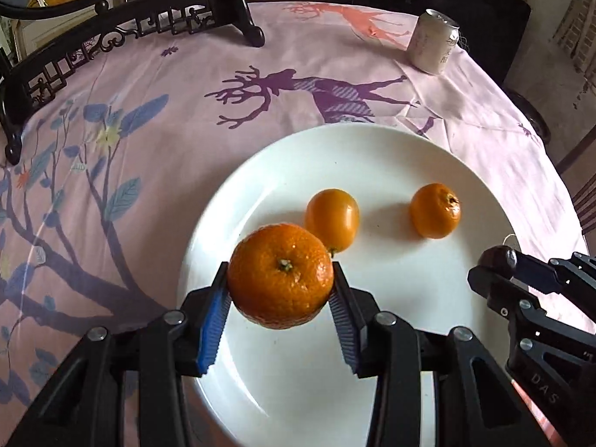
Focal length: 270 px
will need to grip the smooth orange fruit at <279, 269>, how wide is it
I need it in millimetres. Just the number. 40
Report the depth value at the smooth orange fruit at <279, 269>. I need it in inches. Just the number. 3.8
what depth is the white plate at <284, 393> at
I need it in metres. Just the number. 0.128
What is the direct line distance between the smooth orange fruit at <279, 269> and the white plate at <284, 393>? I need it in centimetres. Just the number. 9.5
